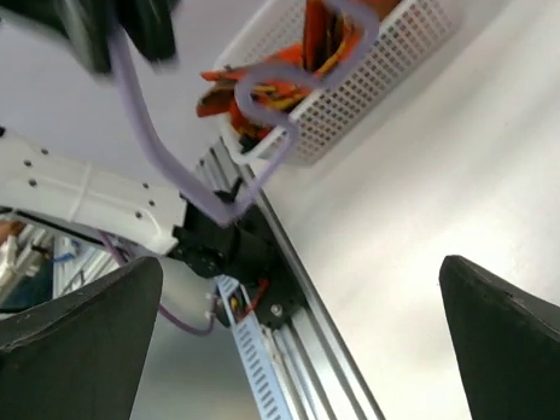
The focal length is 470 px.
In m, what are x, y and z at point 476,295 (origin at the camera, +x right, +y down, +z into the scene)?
(0.049, 0.021, 0.116)

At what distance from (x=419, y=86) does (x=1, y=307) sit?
1.321 m

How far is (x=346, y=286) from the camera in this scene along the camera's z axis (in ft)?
1.717

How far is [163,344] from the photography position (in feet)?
2.424

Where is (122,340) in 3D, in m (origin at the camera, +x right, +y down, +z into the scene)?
(-0.040, 0.033, 0.122)

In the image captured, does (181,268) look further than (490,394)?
Yes

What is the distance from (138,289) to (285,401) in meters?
0.435

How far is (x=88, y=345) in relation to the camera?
10.5 cm

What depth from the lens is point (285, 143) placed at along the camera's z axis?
0.574 metres

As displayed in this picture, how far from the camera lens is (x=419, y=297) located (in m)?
0.453

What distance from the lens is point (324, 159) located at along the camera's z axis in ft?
2.082

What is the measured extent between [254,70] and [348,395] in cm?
39.2

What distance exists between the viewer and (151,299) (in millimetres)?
144

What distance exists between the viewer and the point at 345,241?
21.67 inches

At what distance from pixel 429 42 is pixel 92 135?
545 mm

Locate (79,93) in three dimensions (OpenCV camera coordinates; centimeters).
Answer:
(-30.7, -17.9, 74.0)

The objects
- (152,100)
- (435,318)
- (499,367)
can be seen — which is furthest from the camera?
(152,100)

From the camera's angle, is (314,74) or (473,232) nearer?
(473,232)

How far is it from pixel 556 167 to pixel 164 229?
388mm

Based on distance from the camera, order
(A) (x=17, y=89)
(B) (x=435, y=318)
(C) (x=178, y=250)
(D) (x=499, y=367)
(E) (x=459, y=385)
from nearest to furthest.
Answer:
(D) (x=499, y=367)
(E) (x=459, y=385)
(B) (x=435, y=318)
(C) (x=178, y=250)
(A) (x=17, y=89)

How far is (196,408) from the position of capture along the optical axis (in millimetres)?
627

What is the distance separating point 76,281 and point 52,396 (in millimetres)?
1048

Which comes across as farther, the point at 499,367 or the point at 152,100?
the point at 152,100
